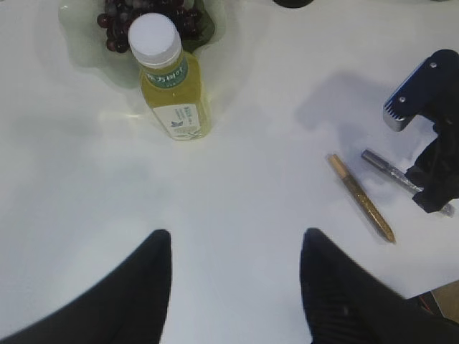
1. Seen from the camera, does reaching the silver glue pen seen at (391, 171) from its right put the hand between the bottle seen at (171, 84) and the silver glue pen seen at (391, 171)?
No.
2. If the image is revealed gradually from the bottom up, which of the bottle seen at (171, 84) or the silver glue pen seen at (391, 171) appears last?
The bottle.
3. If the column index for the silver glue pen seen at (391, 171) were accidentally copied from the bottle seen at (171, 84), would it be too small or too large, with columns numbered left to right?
Too small.
